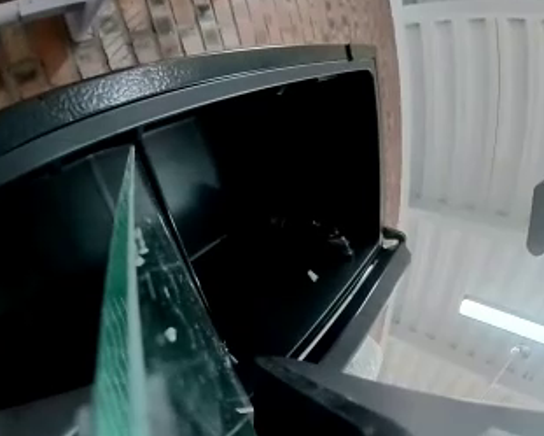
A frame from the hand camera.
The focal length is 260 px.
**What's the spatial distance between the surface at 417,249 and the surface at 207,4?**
Roughly 103.7 in in a straight line.

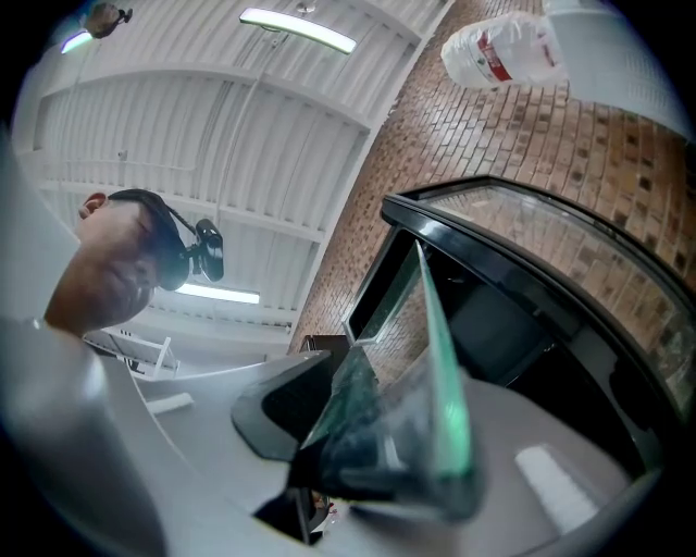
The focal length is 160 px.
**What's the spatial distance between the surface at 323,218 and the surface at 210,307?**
Roughly 90.5 in in a straight line.

